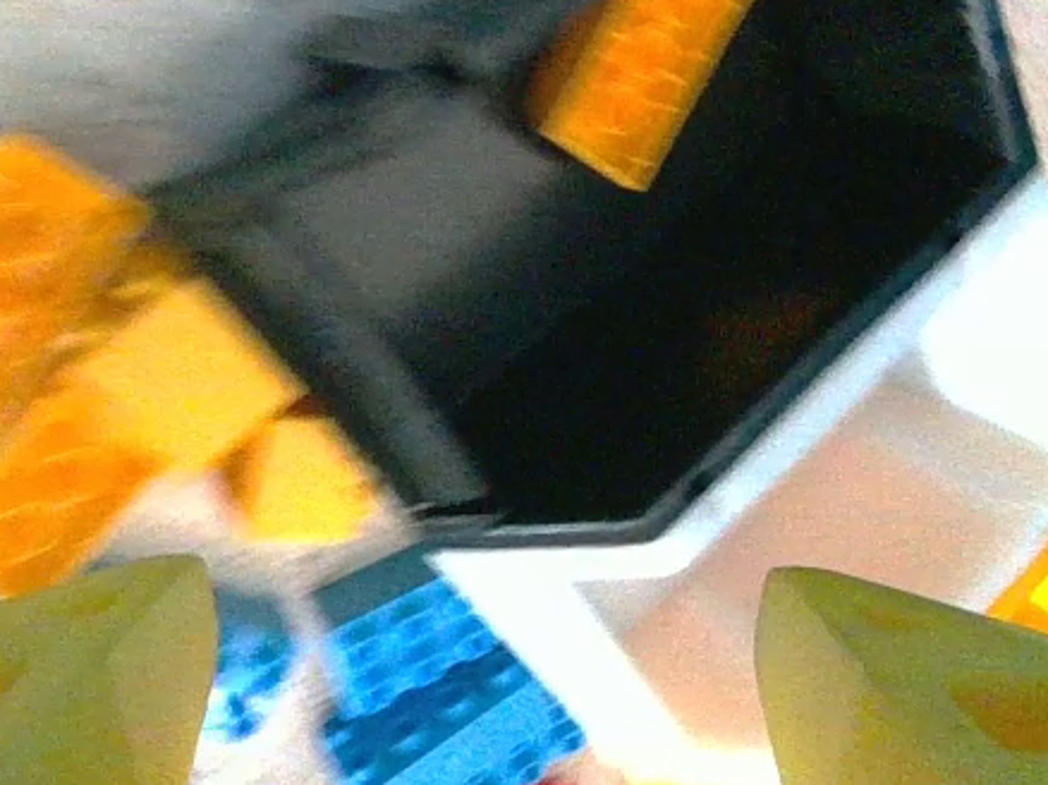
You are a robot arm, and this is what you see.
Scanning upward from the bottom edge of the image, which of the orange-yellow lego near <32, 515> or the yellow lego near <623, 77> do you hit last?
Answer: The yellow lego.
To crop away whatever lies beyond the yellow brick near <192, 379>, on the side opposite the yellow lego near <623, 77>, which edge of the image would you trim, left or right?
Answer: Left.
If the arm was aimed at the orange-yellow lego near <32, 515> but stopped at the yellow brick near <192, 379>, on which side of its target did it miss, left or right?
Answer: Right.
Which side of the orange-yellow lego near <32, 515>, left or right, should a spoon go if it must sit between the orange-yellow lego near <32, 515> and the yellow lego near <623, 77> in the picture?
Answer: Right.
